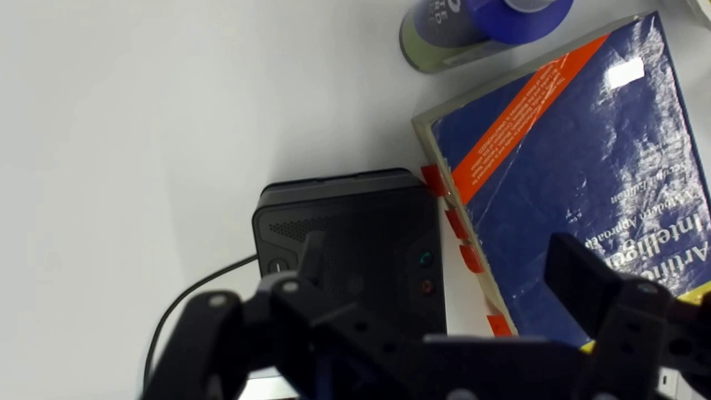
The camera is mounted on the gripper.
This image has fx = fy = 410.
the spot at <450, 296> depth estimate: 354 millimetres
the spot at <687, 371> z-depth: 115 millimetres
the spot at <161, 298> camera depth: 325 millimetres
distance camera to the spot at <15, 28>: 275 millimetres
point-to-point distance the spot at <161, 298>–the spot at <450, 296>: 239 millimetres
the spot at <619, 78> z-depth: 289 millimetres
